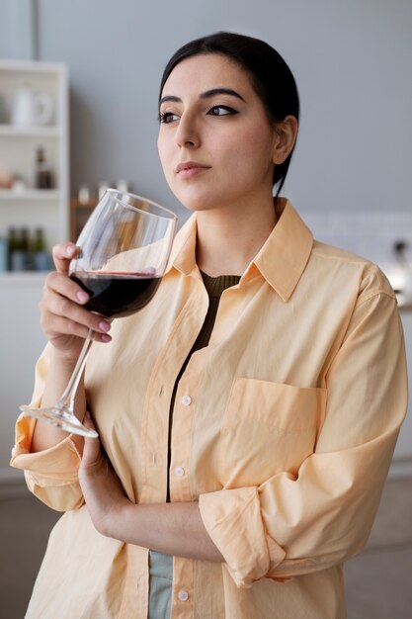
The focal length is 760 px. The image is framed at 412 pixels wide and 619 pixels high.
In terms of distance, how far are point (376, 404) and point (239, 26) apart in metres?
4.08

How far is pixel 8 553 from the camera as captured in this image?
2.83m

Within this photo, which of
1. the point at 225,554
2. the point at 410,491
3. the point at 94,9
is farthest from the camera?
the point at 94,9

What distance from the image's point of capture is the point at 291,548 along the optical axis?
1.10 meters

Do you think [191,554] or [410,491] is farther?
[410,491]

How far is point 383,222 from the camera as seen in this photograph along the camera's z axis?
506cm

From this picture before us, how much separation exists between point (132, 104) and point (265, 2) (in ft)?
3.54

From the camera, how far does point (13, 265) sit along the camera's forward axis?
165 inches

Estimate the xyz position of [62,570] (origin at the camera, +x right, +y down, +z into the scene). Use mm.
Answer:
(-244, 443, 1285)

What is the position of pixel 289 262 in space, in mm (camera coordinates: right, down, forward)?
(139, -77, 1247)

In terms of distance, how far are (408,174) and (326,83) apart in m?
0.83

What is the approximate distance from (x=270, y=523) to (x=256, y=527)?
0.02 m

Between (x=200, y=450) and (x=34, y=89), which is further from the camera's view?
(x=34, y=89)

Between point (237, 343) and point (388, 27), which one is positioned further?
point (388, 27)

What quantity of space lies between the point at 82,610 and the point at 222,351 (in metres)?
0.47

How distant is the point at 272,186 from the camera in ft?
4.45

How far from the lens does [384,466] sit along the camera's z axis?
3.76 feet

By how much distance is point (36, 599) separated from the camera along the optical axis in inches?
51.7

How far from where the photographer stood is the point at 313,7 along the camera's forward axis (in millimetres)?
4836

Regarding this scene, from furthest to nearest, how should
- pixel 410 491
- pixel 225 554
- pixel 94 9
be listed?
1. pixel 94 9
2. pixel 410 491
3. pixel 225 554

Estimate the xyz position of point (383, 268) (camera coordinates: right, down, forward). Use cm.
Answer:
(117, -27, 498)

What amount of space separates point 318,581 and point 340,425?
0.28 meters

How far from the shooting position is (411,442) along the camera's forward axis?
159 inches
